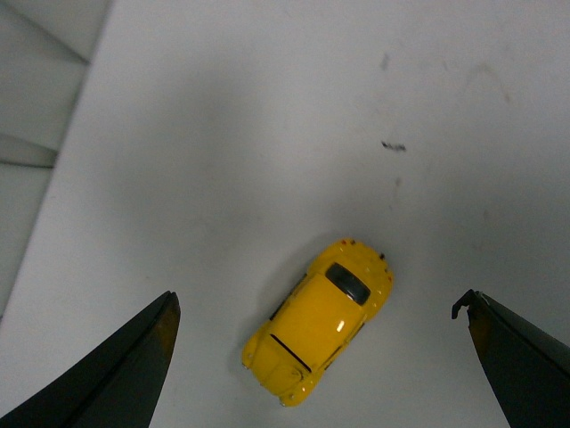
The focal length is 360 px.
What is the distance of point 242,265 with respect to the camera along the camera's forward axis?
239 mm

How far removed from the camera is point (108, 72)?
0.933 feet

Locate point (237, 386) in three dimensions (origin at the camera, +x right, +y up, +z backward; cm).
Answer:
(-3.2, -11.2, -23.7)

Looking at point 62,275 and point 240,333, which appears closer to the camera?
point 240,333

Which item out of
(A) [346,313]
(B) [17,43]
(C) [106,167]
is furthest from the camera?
(C) [106,167]

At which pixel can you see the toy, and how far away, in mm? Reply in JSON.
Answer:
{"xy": [320, 322], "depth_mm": 180}

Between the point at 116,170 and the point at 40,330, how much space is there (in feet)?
0.489

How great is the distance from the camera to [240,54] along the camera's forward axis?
0.246 meters

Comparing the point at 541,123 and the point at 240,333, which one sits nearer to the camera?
the point at 541,123

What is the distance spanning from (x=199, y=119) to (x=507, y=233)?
0.685 ft

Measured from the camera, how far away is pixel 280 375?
0.613ft

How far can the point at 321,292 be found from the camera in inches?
7.21

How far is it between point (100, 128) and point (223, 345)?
19.6 cm

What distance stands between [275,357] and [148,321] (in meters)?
0.118

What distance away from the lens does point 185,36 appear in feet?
0.858

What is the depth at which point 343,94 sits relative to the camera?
8.76 inches

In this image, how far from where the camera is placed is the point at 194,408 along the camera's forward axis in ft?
0.808

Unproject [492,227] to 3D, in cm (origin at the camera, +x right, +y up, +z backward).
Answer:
(11.5, -0.5, -19.5)
